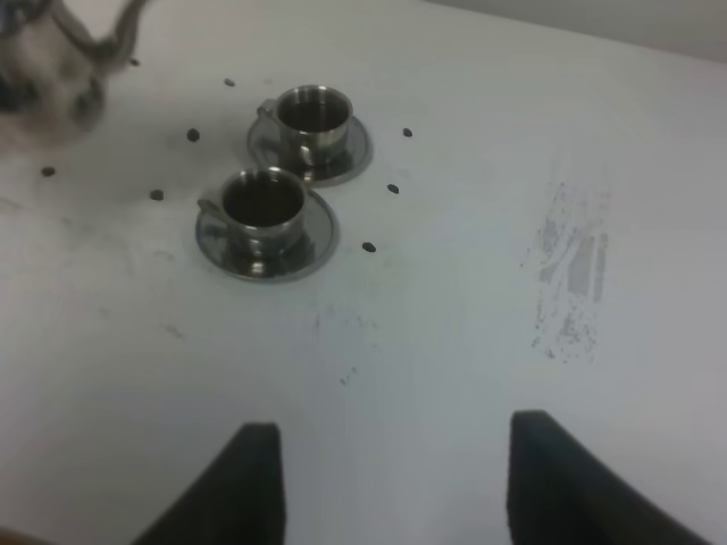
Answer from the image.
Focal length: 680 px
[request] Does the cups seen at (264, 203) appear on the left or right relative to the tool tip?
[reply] left
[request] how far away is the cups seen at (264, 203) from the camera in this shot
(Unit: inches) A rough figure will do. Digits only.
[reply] 18
